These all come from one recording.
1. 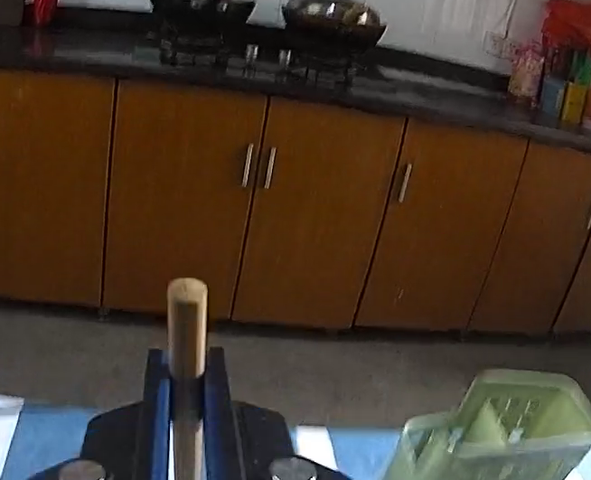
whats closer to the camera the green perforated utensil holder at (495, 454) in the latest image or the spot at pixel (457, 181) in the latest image green perforated utensil holder at (495, 454) in the latest image
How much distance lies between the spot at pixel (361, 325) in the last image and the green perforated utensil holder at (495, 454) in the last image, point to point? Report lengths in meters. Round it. 1.4
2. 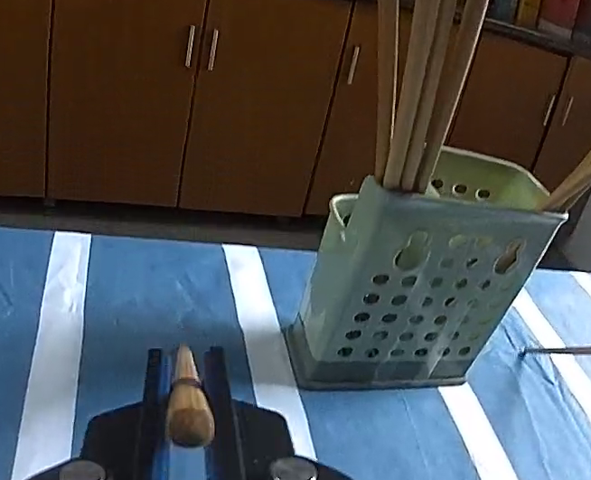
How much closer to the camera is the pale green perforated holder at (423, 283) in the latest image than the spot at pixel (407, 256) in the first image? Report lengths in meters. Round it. 1.3
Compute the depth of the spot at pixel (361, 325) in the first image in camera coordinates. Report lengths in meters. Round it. 1.7
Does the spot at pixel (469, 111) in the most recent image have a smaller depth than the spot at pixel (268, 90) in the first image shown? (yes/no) no
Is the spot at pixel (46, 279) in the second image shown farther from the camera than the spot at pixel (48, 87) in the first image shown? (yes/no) no
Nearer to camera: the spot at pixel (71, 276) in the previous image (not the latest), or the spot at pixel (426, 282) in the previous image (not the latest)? spot at pixel (71, 276) in the previous image (not the latest)
